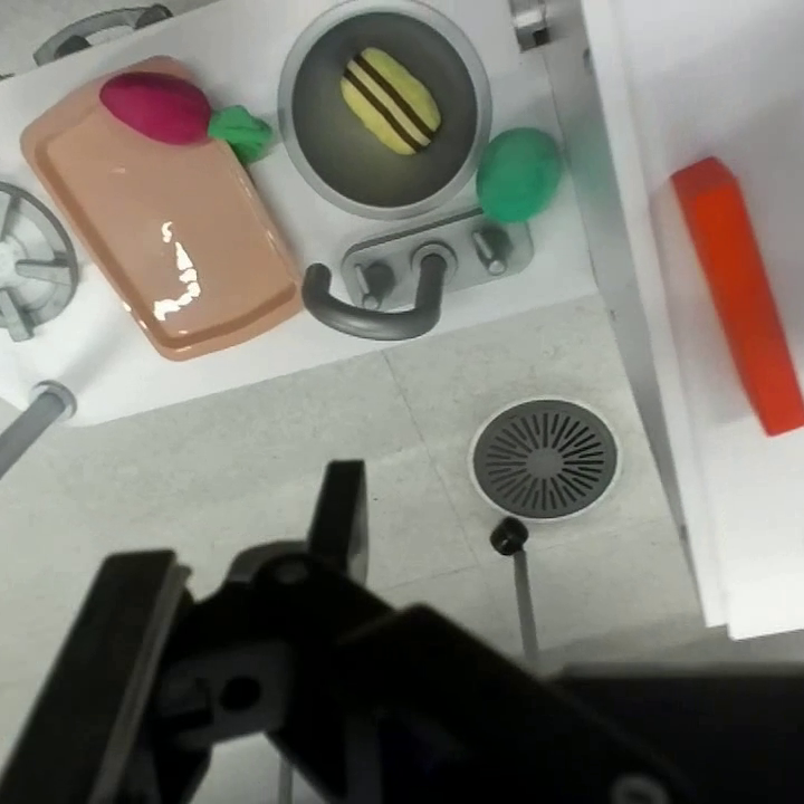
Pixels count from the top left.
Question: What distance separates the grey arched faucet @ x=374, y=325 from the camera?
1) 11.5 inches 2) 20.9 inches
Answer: 2

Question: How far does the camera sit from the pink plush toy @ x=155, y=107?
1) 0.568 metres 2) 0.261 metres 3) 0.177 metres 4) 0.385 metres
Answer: 1

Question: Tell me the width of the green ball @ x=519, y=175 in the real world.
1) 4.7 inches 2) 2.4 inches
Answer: 2

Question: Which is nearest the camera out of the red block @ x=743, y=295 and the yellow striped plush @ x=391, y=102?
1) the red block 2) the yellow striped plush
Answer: 1

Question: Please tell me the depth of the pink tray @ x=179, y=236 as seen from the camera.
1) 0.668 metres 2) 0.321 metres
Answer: 1

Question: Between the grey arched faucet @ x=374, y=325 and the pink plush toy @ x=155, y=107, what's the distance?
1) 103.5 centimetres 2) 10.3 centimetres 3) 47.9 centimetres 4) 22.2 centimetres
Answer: 4

